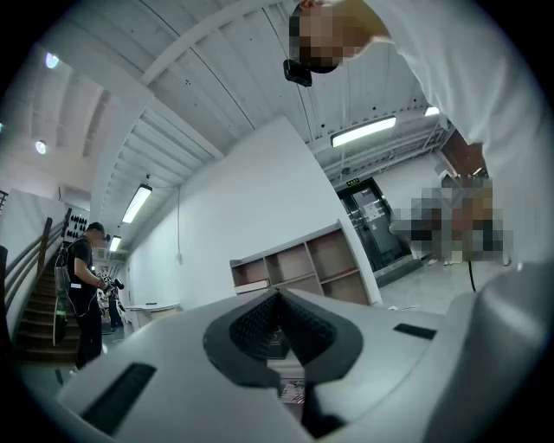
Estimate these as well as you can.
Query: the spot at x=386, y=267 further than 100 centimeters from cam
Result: Yes
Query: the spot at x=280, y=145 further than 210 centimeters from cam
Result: No
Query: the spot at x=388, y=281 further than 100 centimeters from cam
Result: Yes
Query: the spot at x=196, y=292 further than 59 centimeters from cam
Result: Yes
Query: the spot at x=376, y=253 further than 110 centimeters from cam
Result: Yes
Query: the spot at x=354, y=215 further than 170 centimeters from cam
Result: Yes
